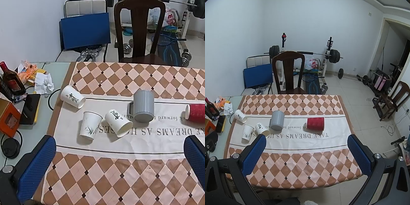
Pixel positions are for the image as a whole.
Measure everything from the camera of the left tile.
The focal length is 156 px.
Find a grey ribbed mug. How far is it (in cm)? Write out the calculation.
Pixel: (143, 105)
Edge pixels: (140, 122), (142, 89)
Size in the image = √((142 − 140)² + (122 − 89)²) = 33 px
Actual size ≈ 12.7 cm
Distance = focal length × actual size / size in the image = 156 × 12.7 / 33 = 60.0 cm
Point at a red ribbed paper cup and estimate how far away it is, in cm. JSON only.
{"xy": [199, 113], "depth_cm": 54.9}
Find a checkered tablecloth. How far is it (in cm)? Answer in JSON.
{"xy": [130, 167], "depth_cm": 48.7}
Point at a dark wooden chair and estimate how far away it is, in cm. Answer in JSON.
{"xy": [138, 28], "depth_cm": 116.6}
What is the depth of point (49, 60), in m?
1.147
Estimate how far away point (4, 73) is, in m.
0.555
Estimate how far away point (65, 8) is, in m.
1.266
